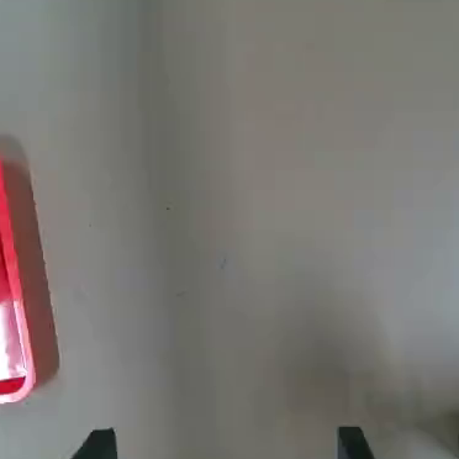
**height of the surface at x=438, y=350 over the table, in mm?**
About 0 millimetres

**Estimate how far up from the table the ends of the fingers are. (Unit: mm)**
About 460 millimetres

